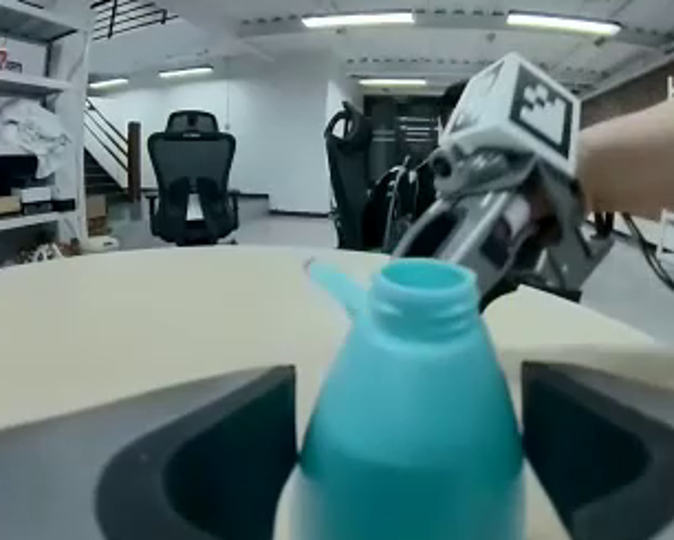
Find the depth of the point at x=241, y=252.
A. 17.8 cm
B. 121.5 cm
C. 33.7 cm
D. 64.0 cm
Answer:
D
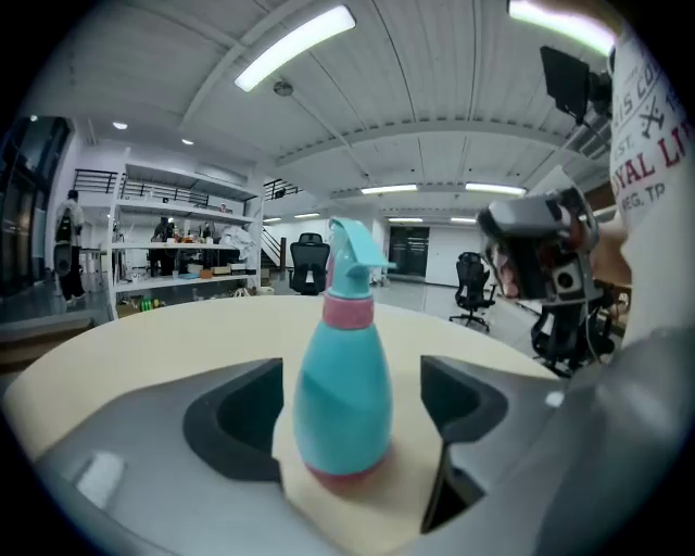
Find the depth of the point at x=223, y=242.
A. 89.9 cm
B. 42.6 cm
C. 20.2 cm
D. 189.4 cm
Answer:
D
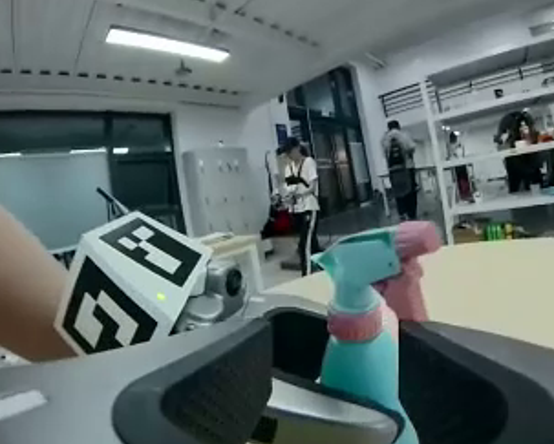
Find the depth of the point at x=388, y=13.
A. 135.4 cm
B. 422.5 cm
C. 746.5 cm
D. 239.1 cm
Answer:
D
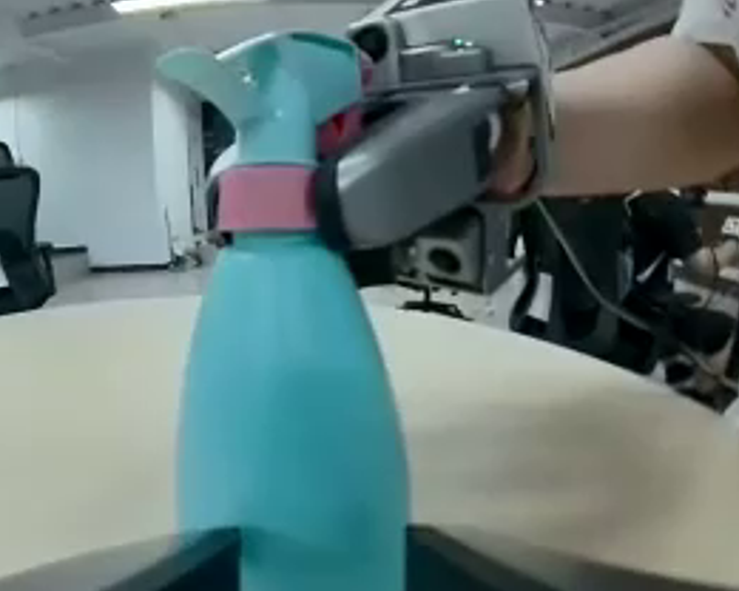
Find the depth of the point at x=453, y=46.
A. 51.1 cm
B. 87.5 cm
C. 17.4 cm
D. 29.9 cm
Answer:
C
